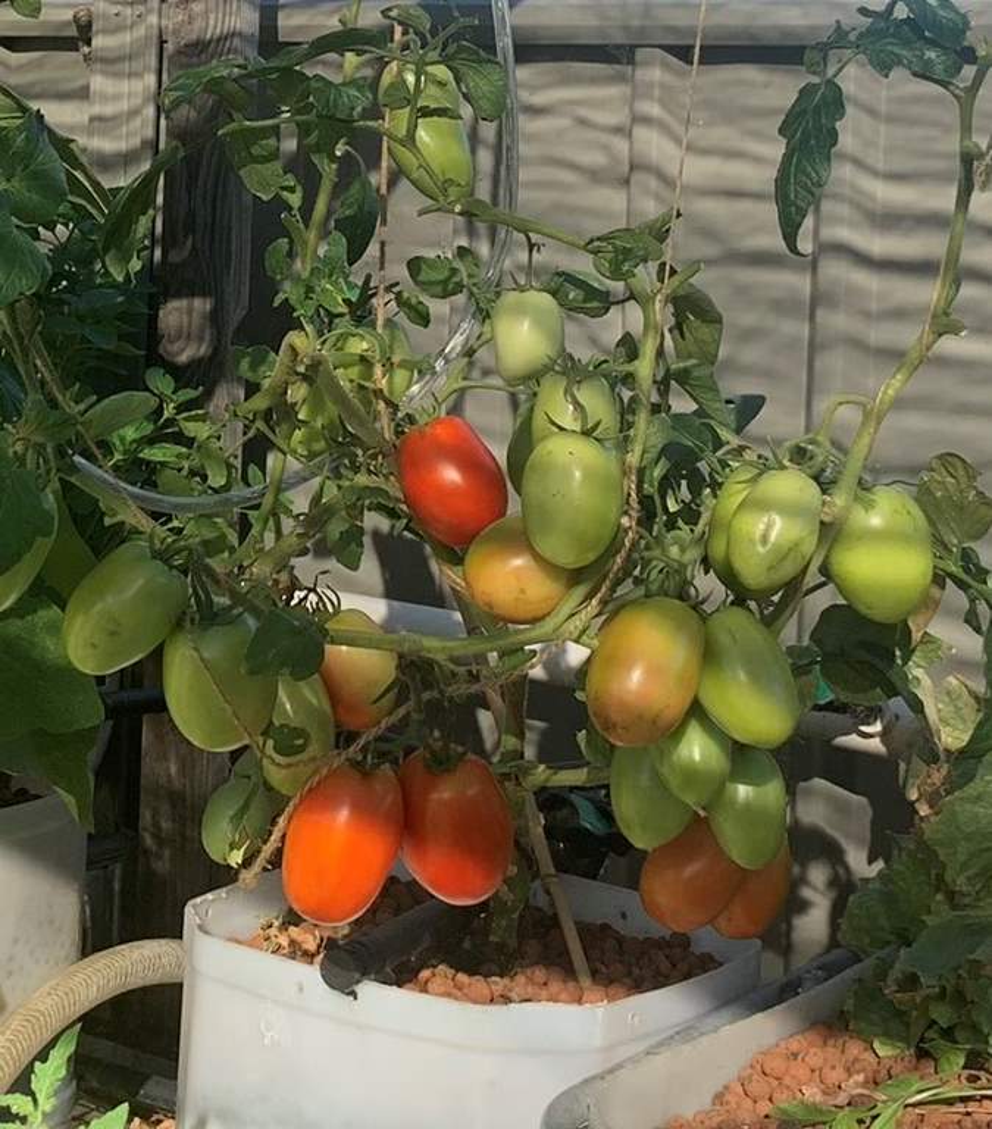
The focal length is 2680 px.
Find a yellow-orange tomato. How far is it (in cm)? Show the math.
Pixel: (644, 671)
Edges: (616, 744), (673, 600)
Size in pixels = √((673 − 616)² + (744 − 600)²) = 155 px
Actual size ≈ 6.7 cm
Depth = focal length × actual size / size in pixels = 2680 × 6.7 / 155 = 115.8 cm
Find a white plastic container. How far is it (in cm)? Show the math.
Pixel: (404, 1034)
Edges: (184, 1043), (753, 985)
Size in pixels = √((753 − 184)² + (1043 − 985)²) = 572 px
Actual size ≈ 29.3 cm
Depth = focal length × actual size / size in pixels = 2680 × 29.3 / 572 = 137.3 cm
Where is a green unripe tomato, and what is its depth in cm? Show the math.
Pixel: (747, 681)
Edges: (722, 607), (772, 747)
Size in pixels = √((772 − 722)² + (747 − 607)²) = 149 px
Actual size ≈ 6.5 cm
Depth = focal length × actual size / size in pixels = 2680 × 6.5 / 149 = 116.9 cm
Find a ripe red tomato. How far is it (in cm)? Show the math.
Pixel: (343, 844)
Edges: (312, 920), (378, 769)
Size in pixels = √((378 − 312)² + (920 − 769)²) = 165 px
Actual size ≈ 8.0 cm
Depth = focal length × actual size / size in pixels = 2680 × 8.0 / 165 = 129.9 cm
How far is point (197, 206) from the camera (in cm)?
185.8
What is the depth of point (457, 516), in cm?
128.3
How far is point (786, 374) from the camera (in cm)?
166.2
